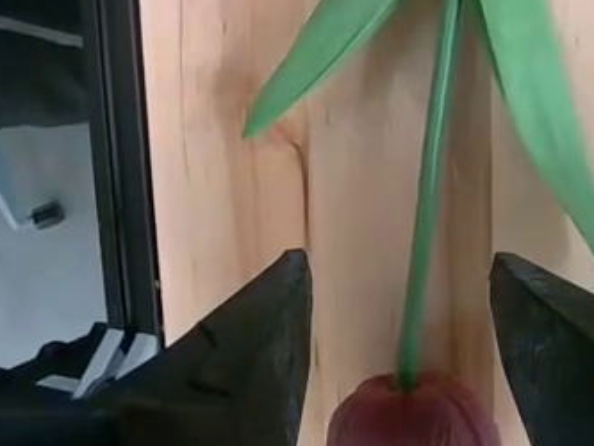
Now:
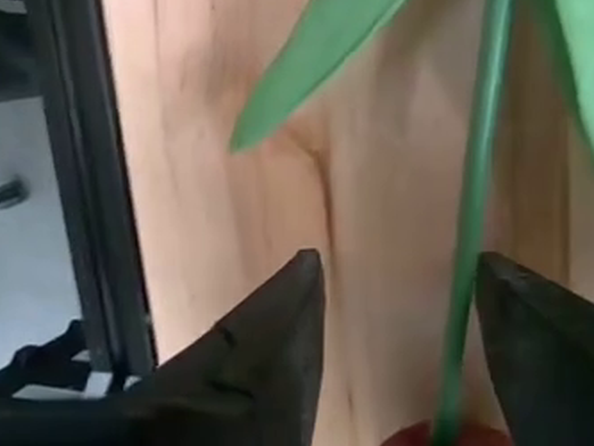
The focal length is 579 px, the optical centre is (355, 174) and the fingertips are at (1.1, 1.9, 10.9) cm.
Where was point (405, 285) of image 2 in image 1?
[365, 256]
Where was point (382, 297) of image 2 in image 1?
[347, 267]
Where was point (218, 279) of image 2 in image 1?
[216, 252]
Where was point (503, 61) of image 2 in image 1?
[451, 74]
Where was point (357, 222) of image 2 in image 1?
[328, 202]
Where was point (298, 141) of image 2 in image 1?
[284, 136]
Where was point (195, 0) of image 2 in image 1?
[211, 26]
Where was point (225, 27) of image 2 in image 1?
[232, 47]
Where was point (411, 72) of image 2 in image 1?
[370, 84]
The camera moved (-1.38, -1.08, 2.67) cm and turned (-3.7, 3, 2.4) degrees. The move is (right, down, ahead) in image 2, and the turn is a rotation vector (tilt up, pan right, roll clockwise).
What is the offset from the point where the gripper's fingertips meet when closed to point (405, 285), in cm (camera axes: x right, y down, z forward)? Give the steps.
Match in image 1: (365, 256)
Lens distortion: small
Without the rotation = (365, 256) rotated by (3.7, -3, -2.4) degrees = (337, 218)
Parallax in x = 337 − 405 = -68 px
Pixels from centre = 337 − 355 = -18 px
Depth = (focal length × move right − pixels from centre × move ahead) / parallax = (579 × (-1.38) − (-18) × 2.67) / (-68) = (-799.02 − (-48.06)) / (-68) = -750.96 / (-68) = 11.0 cm
Right of the camera = (x − centre x) × depth / focal length = (405 − 355) × 11.0 / 579 = 0.9 cm
Down from the camera = (y − centre y) × depth / focal length = (285 − 174) × 11.0 / 579 = 2.1 cm
Offset = (right, down, depth) − fingertips = (0.9, 2.1, 11.0) − (1.1, 1.9, 10.9) = (-0.2, 0.2, 0.1) cm
If I closed now, would that point be between the fingertips? yes
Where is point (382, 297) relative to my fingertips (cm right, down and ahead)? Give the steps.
Match in image 1: (347, 267)
Lens distortion: small
Without the rotation = (347, 267) rotated by (3.7, -3, -2.4) degrees = (320, 230)
Parallax in y = 230 − 297 = -67 px
Pixels from centre = 230 − 174 = 56 px
Depth = (focal length × move down − pixels from centre × move ahead) / parallax = (579 × (-1.08) − 56 × 2.67) / (-67) = (-625.32 − 149.52) / (-67) = -774.84 / (-67) = 11.6 cm
Right of the camera = (x − centre x) × depth / focal length = (382 − 355) × 11.6 / 579 = 0.5 cm
Down from the camera = (y − centre y) × depth / focal length = (297 − 174) × 11.6 / 579 = 2.5 cm
Offset = (right, down, depth) − fingertips = (0.5, 2.5, 11.6) − (1.1, 1.9, 10.9) = (-0.6, 0.6, 0.7) cm
If I closed now, would that point be between the fingertips? yes
